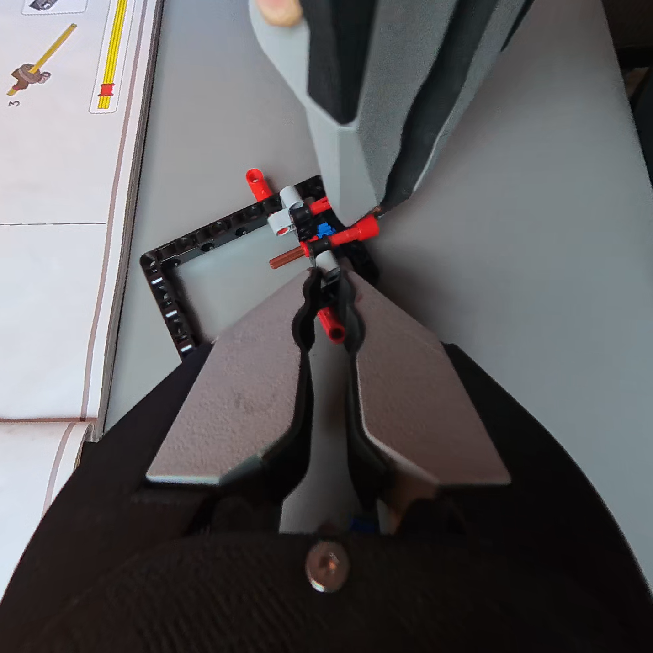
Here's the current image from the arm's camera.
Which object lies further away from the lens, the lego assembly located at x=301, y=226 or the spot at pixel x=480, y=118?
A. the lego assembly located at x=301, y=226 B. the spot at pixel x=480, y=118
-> B
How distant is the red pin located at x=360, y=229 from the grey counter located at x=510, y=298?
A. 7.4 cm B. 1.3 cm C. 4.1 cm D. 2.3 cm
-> A
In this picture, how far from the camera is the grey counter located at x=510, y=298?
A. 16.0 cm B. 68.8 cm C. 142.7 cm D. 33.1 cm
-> A
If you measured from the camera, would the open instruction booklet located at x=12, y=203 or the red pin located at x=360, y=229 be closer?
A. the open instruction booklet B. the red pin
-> B
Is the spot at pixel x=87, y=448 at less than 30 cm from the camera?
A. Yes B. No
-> A
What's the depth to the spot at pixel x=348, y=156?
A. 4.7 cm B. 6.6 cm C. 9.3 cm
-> C
